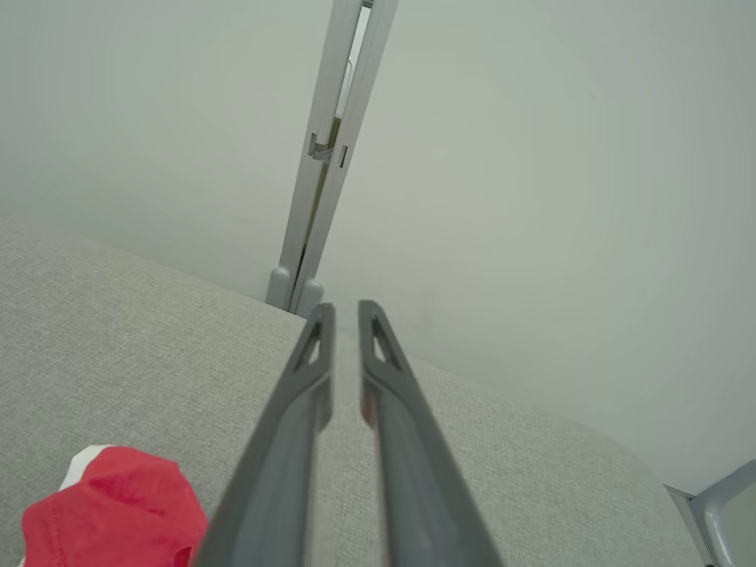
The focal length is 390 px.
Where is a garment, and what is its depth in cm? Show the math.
Location: (120, 505)
Edges: (31, 505), (201, 505)
Apparent span = 201 - 31 = 170 px
Real span: about 8.9 cm
Depth = focal length * real span / apparent span = 390 * 8.9 / 170 = 20.4 cm
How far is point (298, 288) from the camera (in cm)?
79.2
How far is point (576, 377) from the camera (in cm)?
72.2
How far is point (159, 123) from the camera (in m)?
0.677
